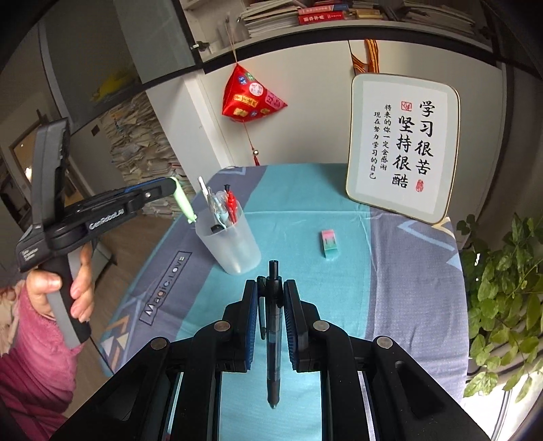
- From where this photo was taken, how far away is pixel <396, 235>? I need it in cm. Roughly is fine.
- Looking through the camera, pixel <396, 235> is about 29 centimetres away.
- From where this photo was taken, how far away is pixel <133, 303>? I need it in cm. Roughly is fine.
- Looking through the camera, pixel <133, 303> is about 33 centimetres away.
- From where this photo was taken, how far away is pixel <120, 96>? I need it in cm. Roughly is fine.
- Looking through the camera, pixel <120, 96> is about 36 centimetres away.
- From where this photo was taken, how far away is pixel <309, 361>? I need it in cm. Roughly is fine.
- Looking through the camera, pixel <309, 361> is about 6 centimetres away.
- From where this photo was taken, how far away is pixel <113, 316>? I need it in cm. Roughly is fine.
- Looking through the camera, pixel <113, 316> is about 31 centimetres away.
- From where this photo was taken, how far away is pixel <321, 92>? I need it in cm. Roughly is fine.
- Looking through the camera, pixel <321, 92> is about 51 centimetres away.
